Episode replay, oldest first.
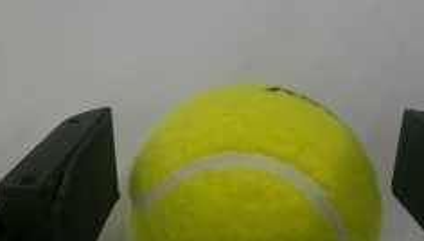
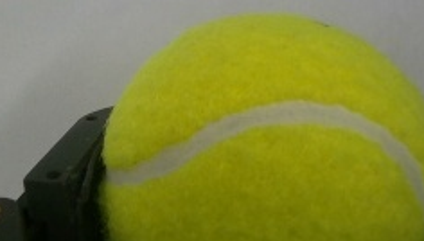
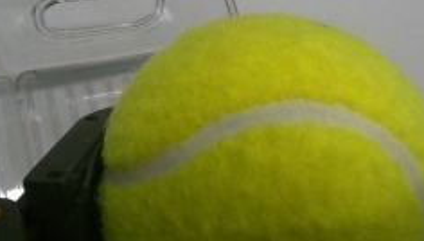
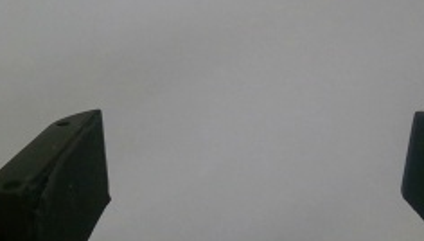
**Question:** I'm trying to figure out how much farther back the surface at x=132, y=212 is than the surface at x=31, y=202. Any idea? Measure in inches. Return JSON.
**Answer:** {"answer_in": 5.4}

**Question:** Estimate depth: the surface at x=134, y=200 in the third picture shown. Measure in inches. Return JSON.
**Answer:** {"answer_in": 2.6}

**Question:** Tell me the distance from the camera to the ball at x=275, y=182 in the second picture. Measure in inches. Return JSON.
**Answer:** {"answer_in": 2.3}

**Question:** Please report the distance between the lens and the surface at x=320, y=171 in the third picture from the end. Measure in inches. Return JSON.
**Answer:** {"answer_in": 2.3}

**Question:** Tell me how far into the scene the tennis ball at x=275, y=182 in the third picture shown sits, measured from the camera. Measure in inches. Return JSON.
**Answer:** {"answer_in": 2.3}

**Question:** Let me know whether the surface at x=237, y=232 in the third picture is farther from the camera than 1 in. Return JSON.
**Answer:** {"answer": true}

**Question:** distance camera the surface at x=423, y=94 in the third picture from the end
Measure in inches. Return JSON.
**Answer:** {"answer_in": 5.8}

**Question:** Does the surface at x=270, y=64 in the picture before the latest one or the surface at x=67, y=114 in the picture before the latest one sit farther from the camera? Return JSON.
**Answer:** {"answer": "surface at x=67, y=114 in the picture before the latest one"}

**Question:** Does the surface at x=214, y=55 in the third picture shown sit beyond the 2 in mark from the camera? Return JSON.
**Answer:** {"answer": true}

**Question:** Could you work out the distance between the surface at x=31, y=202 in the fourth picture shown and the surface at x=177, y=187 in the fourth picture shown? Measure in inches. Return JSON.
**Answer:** {"answer_in": 6.0}

